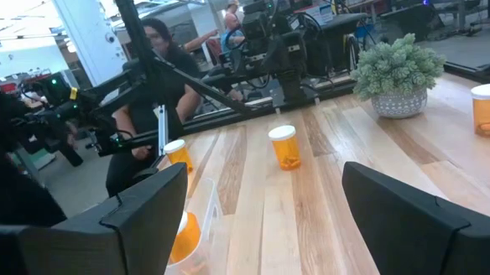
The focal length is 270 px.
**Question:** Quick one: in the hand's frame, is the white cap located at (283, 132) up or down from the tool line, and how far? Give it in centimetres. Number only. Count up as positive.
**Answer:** -11.3

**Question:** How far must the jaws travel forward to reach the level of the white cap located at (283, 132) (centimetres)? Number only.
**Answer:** 32.3

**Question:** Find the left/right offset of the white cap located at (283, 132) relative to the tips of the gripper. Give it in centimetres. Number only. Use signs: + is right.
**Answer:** 5.9

